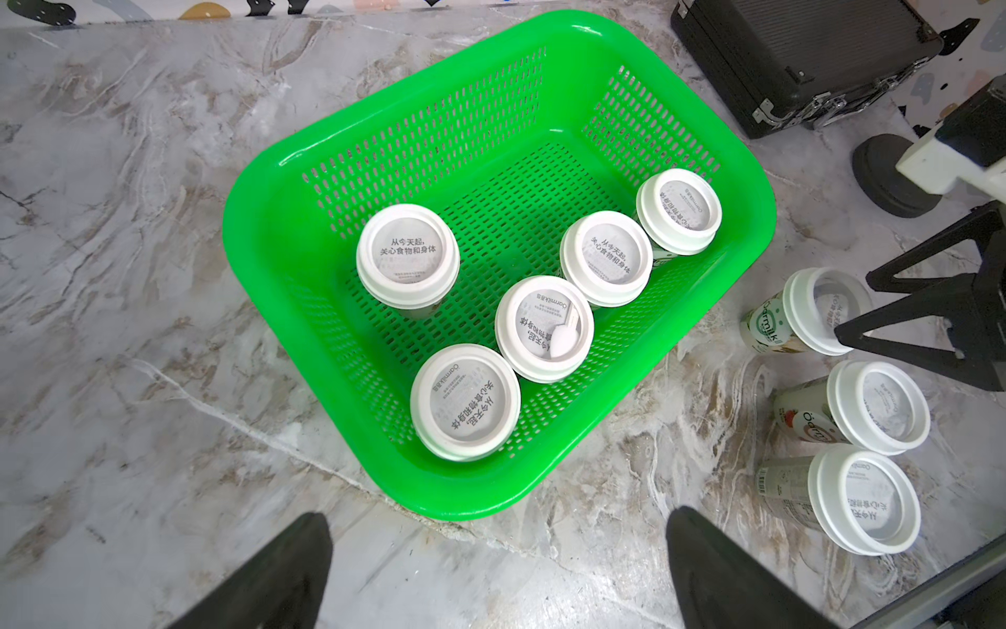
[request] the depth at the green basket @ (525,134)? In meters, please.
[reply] Depth: 0.379 meters.
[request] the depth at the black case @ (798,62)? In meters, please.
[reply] Depth: 0.402 meters.
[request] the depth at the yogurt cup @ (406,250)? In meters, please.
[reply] Depth: 0.250 meters.
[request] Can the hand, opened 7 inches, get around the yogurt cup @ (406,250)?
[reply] yes
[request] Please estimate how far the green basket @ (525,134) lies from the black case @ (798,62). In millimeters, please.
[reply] Close to 326 millimeters.
